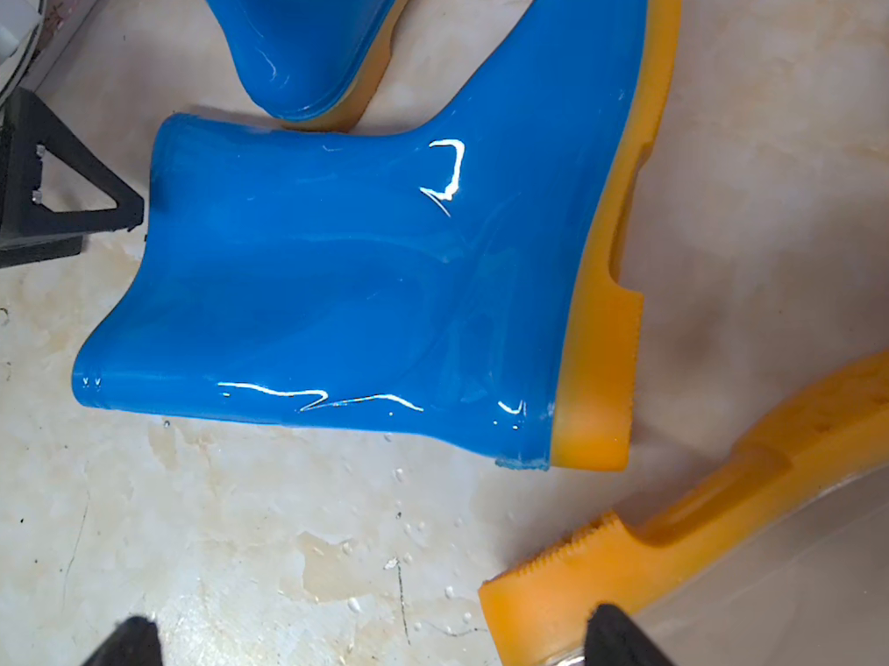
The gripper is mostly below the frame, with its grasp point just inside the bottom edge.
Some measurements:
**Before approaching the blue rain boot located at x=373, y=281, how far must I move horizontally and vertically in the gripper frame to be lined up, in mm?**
It's 2 millimetres to the left and 24 millimetres down in the gripper's frame.

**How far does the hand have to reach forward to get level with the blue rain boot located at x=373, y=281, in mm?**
Roughly 190 millimetres ahead of the tips.

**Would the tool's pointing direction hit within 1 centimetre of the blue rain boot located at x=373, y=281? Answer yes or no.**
no

